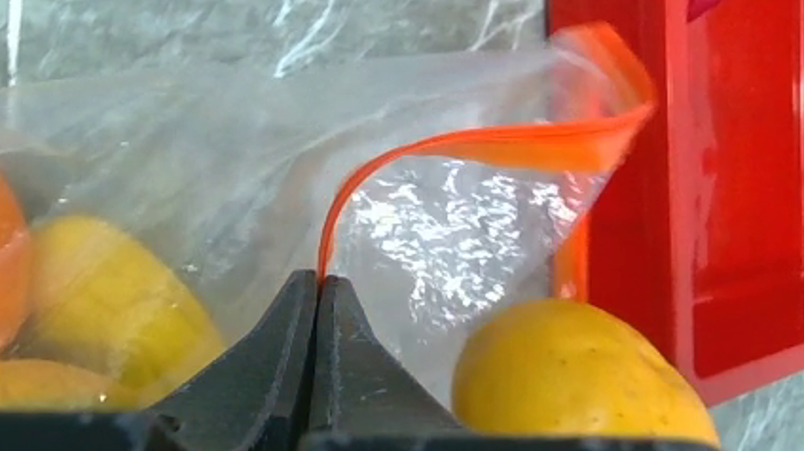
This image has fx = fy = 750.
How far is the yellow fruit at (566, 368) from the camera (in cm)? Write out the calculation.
Actual span ≈ 4.5 cm
Edge pixels: (460, 363), (678, 374)
Span in the image = √((678 − 460)² + (374 − 363)²) = 218 px
Distance = focal length × actual span ÷ span in the image = 750 × 4.5 ÷ 218 = 15.5 cm
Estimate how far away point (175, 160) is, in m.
0.251
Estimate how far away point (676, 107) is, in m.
0.288
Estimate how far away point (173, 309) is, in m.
0.211
